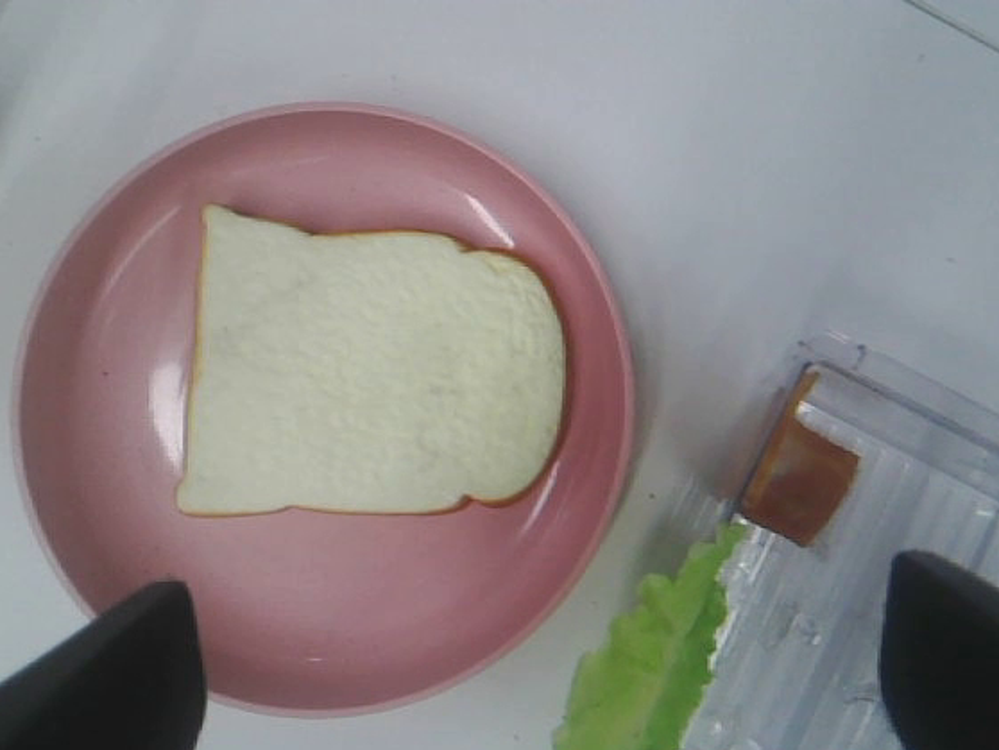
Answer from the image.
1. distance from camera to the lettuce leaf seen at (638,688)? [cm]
27.3 cm
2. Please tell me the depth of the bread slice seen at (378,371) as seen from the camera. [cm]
30.8 cm
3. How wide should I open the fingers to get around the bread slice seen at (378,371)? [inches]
5.0 in
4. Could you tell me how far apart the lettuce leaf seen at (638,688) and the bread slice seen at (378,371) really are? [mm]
134 mm
